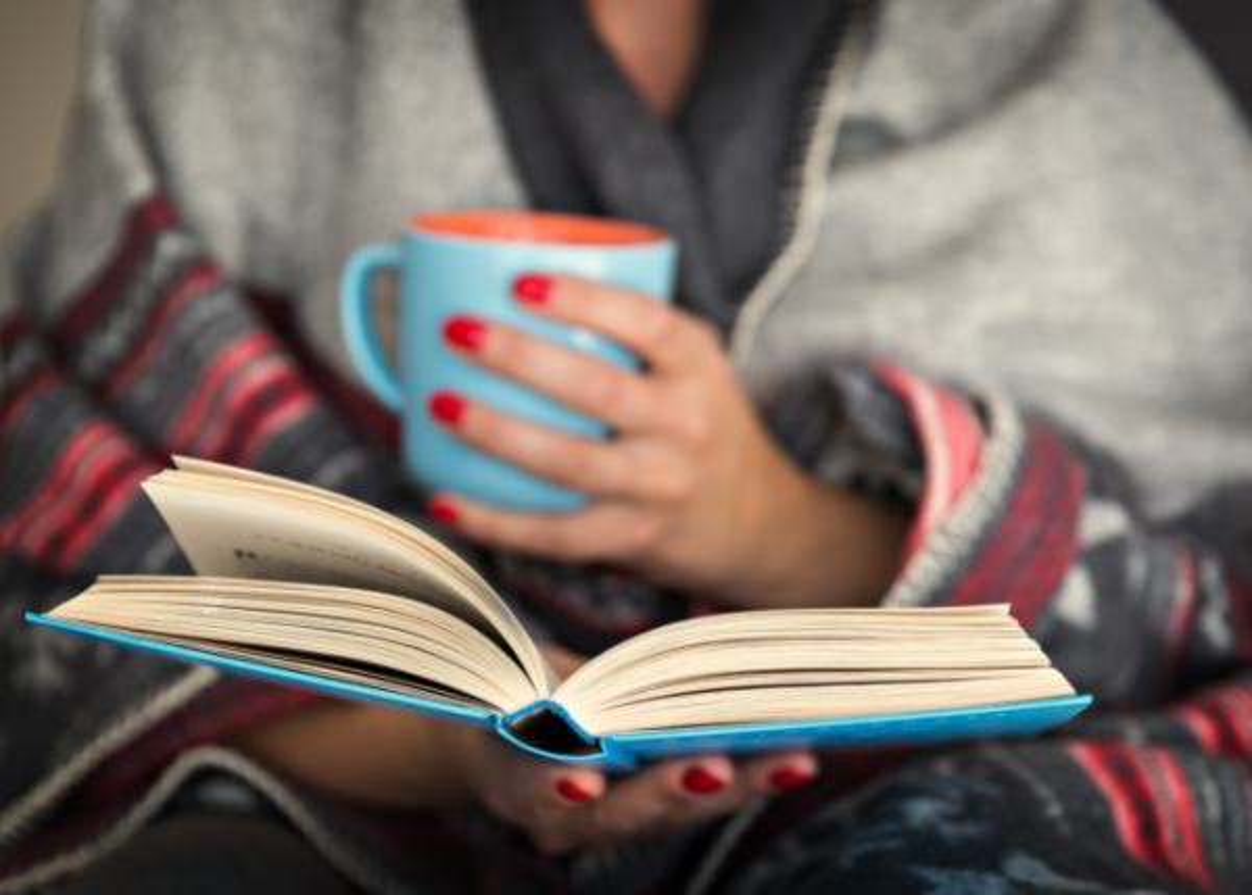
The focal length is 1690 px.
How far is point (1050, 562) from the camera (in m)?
0.582
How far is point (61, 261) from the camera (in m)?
0.696
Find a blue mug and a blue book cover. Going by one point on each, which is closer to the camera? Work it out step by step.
Blue mug: at (487, 291), depth ≈ 54.6 cm
Blue book cover: at (495, 676), depth ≈ 42.1 cm
Comparison: 42.1 < 54.6
Closer to the camera: blue book cover
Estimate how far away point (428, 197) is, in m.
0.679
